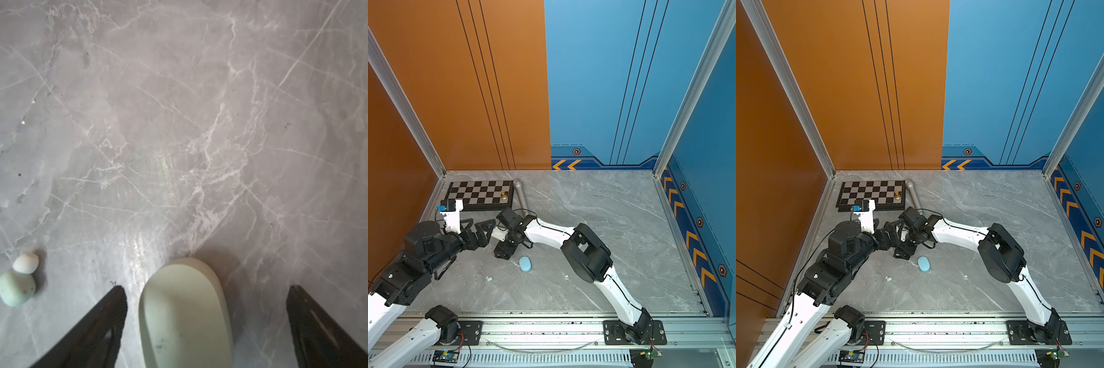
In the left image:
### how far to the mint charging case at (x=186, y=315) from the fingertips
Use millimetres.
11 millimetres

